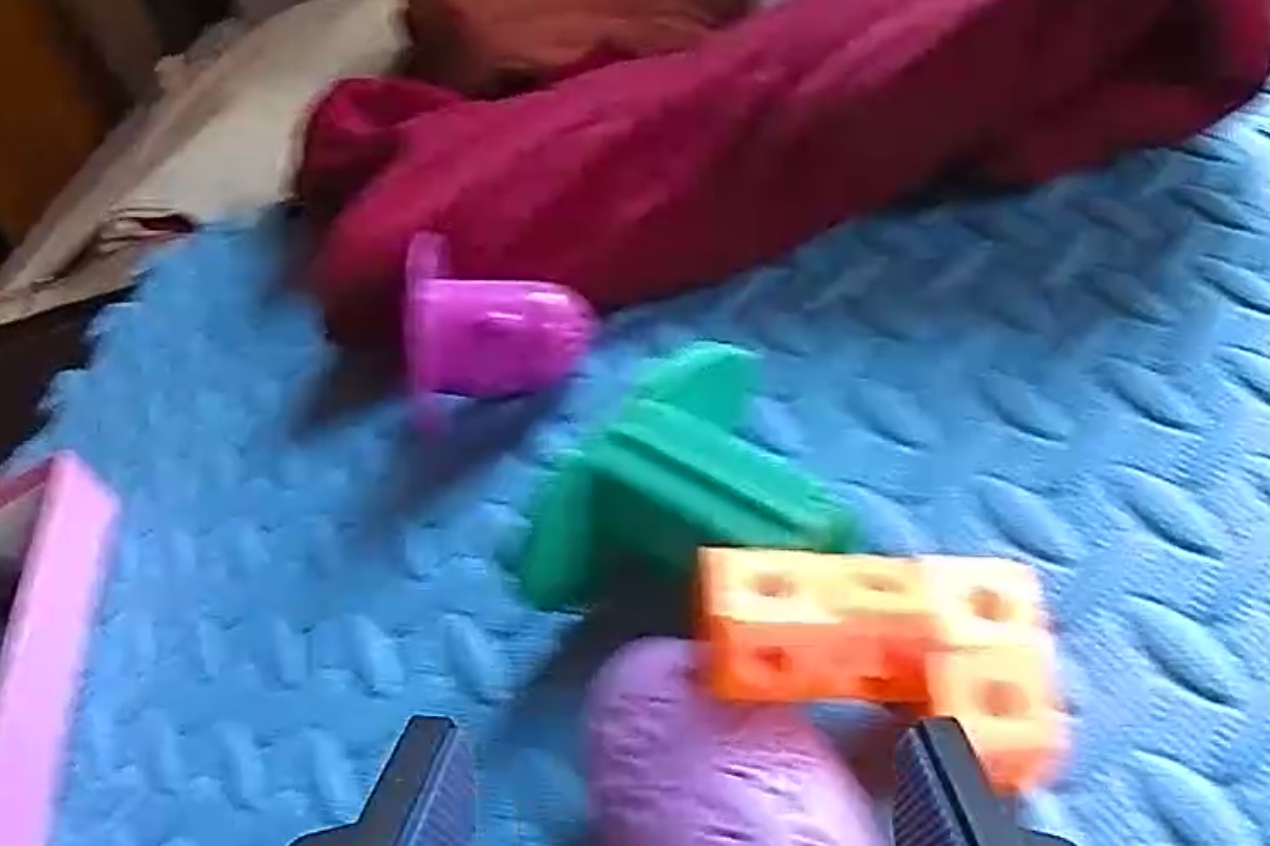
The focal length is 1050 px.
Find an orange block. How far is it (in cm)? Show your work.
Location: (874, 653)
Edge pixels: (697, 659), (1063, 679)
Apparent size = sqrt((1063 - 697)**2 + (679 - 659)**2) = 367 px
Physical size ~ 6.5 cm
Depth = focal length * physical size / apparent size = 1050 * 6.5 / 367 = 18.6 cm
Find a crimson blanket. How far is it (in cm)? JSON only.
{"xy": [805, 89], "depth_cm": 28.3}
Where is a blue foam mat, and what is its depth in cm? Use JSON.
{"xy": [1216, 499], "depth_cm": 20.5}
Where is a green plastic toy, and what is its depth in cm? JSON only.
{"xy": [670, 491], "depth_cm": 20.9}
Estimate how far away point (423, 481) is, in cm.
29.4
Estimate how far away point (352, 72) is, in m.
0.706
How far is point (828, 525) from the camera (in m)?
0.195
